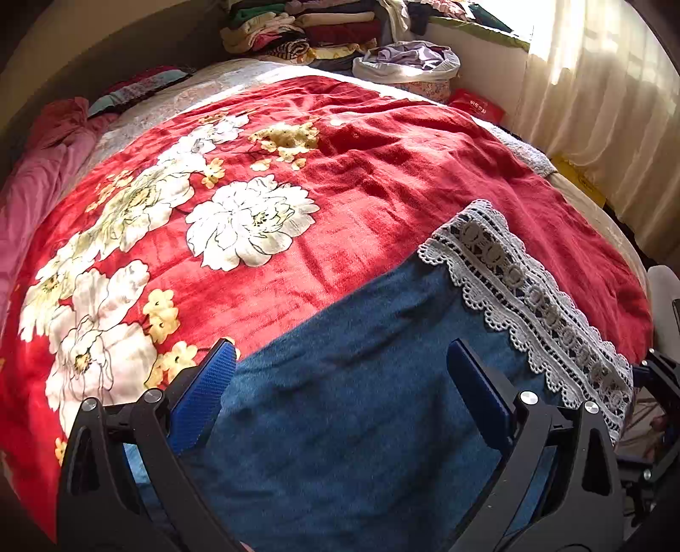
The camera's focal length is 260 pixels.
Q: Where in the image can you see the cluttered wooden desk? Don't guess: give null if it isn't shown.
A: null
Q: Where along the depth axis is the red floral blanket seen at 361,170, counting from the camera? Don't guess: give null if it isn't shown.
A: About 22.3 cm
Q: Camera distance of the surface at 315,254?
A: About 17.9 cm
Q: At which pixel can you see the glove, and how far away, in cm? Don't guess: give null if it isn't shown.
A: null
